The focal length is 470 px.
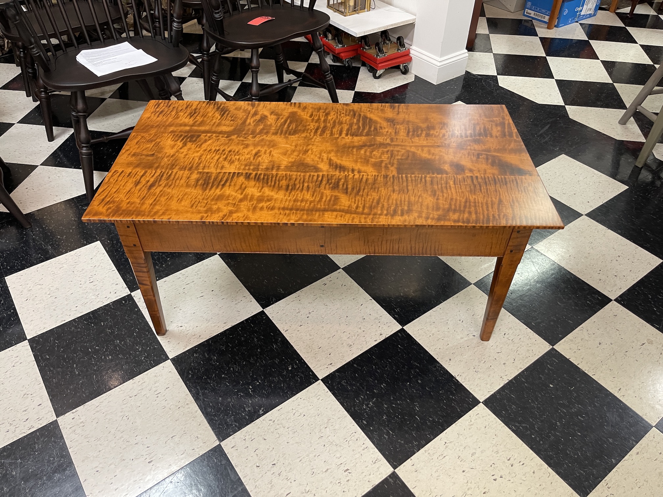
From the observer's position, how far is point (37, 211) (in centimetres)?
199

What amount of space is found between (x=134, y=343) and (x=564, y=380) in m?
1.34

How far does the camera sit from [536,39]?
134 inches

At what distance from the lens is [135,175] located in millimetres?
1268

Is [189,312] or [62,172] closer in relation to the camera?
[189,312]

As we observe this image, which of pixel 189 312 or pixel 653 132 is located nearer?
pixel 189 312

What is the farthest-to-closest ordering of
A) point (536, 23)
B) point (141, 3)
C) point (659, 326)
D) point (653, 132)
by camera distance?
1. point (536, 23)
2. point (141, 3)
3. point (653, 132)
4. point (659, 326)

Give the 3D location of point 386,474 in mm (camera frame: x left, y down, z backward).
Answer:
(-139, 576, -1205)

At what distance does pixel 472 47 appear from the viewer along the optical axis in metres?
3.28

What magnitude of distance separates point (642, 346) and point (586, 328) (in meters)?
0.17

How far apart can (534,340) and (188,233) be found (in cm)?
112

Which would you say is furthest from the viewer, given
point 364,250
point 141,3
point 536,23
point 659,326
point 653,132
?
point 536,23

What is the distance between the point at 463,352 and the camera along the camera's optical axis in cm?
149

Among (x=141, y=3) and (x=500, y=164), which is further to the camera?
(x=141, y=3)

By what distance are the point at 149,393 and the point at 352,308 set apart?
683 millimetres

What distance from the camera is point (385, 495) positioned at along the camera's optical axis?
3.83 feet

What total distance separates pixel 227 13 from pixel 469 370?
2.02 m

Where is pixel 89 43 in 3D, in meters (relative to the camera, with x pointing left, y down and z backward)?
(1.05, -0.90, -2.07)

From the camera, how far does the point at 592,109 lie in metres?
2.66

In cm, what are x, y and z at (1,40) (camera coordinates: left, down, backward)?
(217, -136, -311)

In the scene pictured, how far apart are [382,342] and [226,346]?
498mm

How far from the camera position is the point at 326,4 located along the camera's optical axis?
2939 mm

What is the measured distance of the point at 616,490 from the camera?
3.88 feet
